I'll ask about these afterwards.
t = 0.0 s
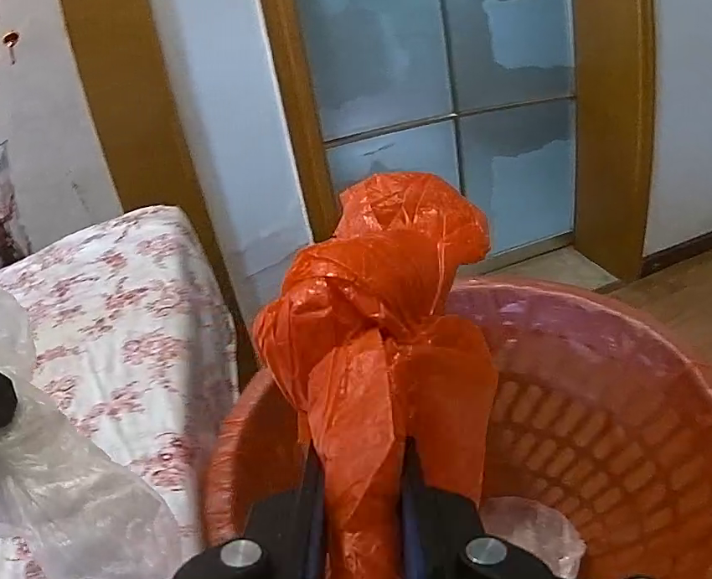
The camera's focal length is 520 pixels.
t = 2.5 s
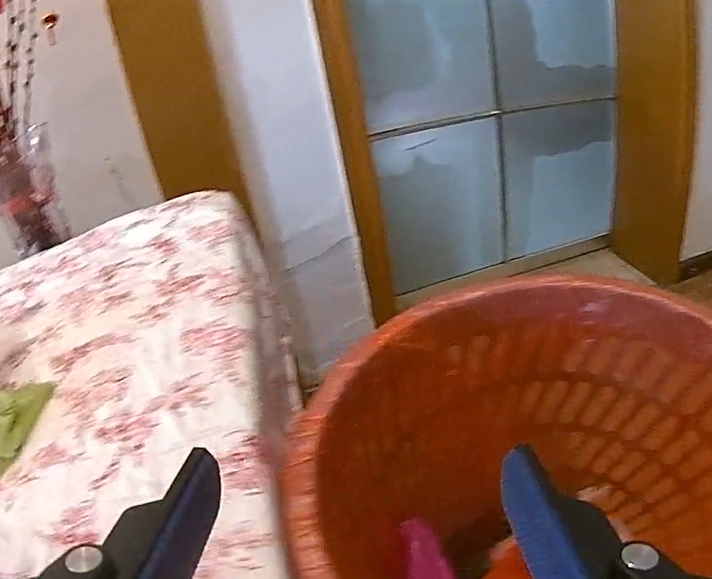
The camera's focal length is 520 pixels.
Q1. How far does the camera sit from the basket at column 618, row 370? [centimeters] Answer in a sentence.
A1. The basket at column 618, row 370 is at a depth of 31.9 centimeters.

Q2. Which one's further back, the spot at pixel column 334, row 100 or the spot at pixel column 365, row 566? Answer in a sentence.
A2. Of the spot at pixel column 334, row 100 and the spot at pixel column 365, row 566, the one farther from the camera is the spot at pixel column 334, row 100.

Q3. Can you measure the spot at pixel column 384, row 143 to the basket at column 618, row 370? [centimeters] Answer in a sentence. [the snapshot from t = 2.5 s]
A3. As the crow flies, the spot at pixel column 384, row 143 to the basket at column 618, row 370 is 111.2 centimeters.

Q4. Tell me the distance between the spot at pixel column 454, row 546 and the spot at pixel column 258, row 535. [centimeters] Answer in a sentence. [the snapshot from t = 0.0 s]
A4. In the real scene, the spot at pixel column 454, row 546 and the spot at pixel column 258, row 535 are separated by 3.3 centimeters, point to point.

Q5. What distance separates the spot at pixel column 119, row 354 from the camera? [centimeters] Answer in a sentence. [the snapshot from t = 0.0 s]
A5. The spot at pixel column 119, row 354 lies at roughly 33.0 centimeters from the camera.

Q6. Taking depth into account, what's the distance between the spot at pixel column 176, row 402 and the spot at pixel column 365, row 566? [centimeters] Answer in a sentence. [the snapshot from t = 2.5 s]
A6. The direct distance between the spot at pixel column 176, row 402 and the spot at pixel column 365, row 566 works out to 13.7 centimeters.

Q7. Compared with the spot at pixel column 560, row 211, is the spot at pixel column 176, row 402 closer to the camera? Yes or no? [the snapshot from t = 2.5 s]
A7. Yes

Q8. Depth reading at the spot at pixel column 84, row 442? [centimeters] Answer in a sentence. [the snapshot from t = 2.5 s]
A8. The depth at the spot at pixel column 84, row 442 is 25.2 centimeters.

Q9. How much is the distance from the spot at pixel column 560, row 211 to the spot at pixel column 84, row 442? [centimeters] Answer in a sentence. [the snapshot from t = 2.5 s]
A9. The distance from the spot at pixel column 560, row 211 to the spot at pixel column 84, row 442 is 160.4 centimeters.

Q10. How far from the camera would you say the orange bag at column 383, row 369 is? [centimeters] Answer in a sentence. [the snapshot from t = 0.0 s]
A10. By my estimate, the orange bag at column 383, row 369 is 10.6 centimeters from the camera.

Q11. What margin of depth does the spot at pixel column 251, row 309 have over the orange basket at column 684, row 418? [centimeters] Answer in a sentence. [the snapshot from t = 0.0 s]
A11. How much farther the spot at pixel column 251, row 309 is than the orange basket at column 684, row 418 from the camera: 90.4 centimeters.

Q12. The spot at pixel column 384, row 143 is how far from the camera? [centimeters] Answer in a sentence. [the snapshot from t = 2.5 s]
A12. Relative to the camera, the spot at pixel column 384, row 143 sits at a depth of 133.3 centimeters.

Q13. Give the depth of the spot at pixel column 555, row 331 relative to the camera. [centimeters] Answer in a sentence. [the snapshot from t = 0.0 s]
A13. The spot at pixel column 555, row 331 appears at a camera distance of 32.5 centimeters.

